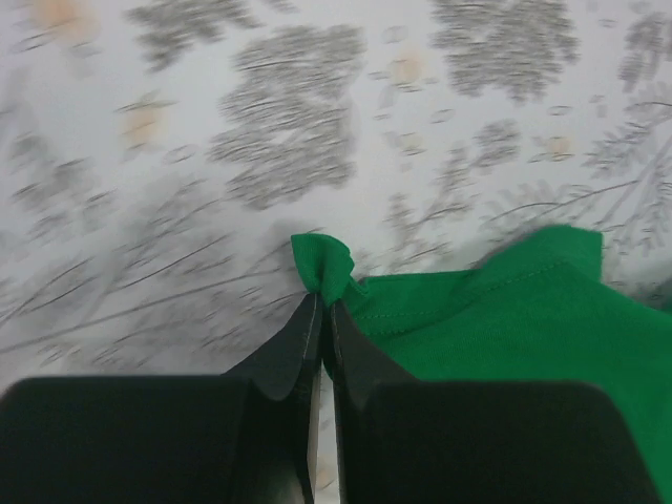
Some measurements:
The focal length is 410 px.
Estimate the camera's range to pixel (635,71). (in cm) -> The camera is 17 cm from pixel (635,71).
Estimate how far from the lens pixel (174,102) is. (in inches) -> It's roughly 6 in from the lens.
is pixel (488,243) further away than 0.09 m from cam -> yes
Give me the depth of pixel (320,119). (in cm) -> The camera is 15 cm from pixel (320,119).
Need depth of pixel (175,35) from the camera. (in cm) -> It's roughly 14 cm from the lens.
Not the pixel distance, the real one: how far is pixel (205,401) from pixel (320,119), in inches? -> approx 5 in
